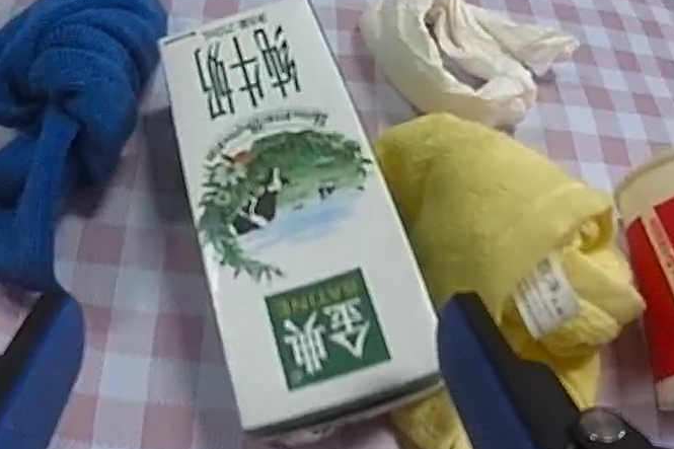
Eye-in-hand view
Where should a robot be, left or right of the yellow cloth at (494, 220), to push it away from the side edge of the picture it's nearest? right
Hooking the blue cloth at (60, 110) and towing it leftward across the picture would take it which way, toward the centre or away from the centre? away from the centre
